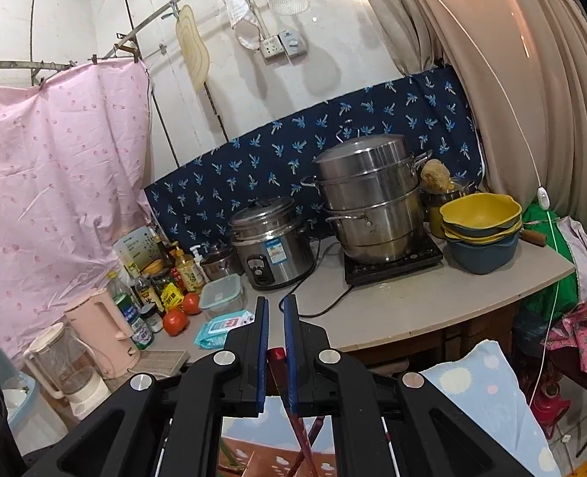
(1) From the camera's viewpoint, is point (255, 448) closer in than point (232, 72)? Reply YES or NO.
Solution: YES
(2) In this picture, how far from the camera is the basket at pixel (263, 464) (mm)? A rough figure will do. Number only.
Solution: 260
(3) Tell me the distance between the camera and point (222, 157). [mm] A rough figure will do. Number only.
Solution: 1027
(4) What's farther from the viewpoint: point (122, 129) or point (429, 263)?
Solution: point (122, 129)
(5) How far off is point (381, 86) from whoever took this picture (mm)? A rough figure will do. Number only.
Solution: 841
